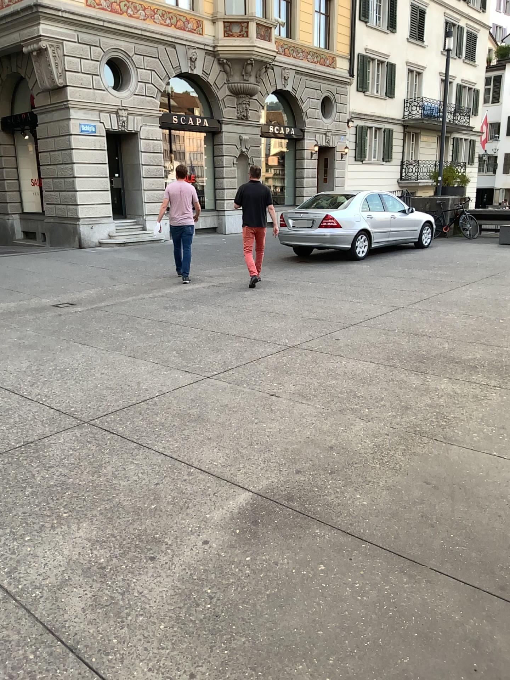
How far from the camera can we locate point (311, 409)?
151 inches

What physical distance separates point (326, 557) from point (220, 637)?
0.57 meters

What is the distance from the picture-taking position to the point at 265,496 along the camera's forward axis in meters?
2.75

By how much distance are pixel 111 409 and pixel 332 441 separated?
1.56 metres

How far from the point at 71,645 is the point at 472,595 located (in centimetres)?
141

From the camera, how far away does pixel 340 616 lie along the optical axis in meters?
1.97

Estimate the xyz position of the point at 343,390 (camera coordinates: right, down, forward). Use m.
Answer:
(0.64, 0.39, 4.17)

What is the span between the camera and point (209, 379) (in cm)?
447

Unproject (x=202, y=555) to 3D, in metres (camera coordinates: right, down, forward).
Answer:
(-0.22, 0.89, 2.32)

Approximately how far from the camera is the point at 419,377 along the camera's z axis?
4.39m

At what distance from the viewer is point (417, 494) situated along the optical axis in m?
2.72

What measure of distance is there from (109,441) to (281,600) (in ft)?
5.55

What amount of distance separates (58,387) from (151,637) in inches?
109

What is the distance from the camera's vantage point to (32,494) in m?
2.81

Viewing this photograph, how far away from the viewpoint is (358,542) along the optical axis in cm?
238

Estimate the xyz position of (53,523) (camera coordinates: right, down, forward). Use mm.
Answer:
(-917, 837, 2559)

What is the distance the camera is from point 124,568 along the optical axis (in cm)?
225

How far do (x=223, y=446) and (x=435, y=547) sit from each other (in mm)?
1370
